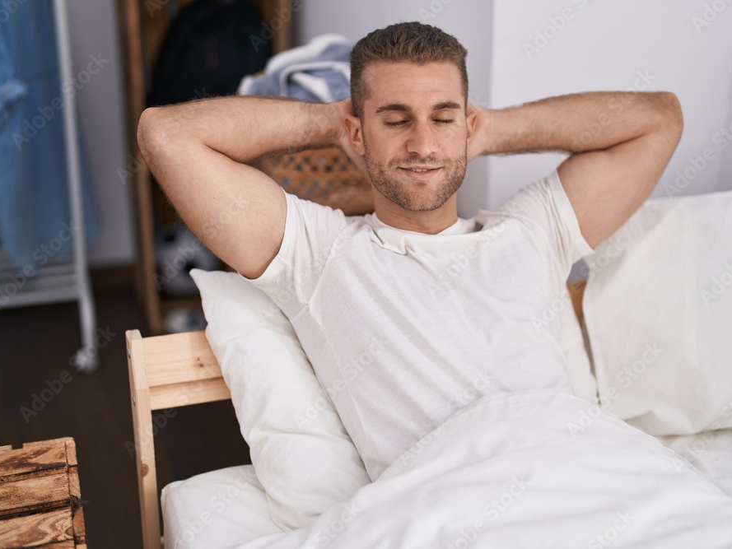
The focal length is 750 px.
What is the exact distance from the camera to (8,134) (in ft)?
7.72

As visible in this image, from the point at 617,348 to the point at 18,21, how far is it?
2022mm

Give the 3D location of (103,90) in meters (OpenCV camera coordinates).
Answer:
(-1.08, -0.75, 3.11)

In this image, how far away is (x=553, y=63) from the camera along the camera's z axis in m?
1.55

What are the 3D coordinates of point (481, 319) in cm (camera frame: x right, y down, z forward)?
(19, 7, 121)

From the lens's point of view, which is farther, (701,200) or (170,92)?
(170,92)

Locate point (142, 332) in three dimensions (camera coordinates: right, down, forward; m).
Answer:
(-0.82, 0.21, 2.78)

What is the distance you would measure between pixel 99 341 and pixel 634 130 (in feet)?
6.70

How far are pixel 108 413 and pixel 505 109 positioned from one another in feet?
5.03

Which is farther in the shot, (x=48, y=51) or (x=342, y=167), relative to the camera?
(x=48, y=51)

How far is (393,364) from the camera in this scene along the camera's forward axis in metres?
1.18

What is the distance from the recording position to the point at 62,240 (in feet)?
9.09

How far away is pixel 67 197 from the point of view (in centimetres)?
270

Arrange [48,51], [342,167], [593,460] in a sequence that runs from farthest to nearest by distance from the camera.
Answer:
[48,51] > [342,167] > [593,460]

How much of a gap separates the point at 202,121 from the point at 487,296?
551 mm

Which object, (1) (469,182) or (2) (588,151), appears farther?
(1) (469,182)

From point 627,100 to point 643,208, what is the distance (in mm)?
209

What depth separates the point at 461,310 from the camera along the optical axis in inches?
47.9

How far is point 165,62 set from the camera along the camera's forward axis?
257 centimetres

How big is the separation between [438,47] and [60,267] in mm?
2087

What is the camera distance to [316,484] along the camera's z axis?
1136 millimetres

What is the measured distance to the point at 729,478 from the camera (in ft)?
3.58

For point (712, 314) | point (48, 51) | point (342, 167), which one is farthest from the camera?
point (48, 51)
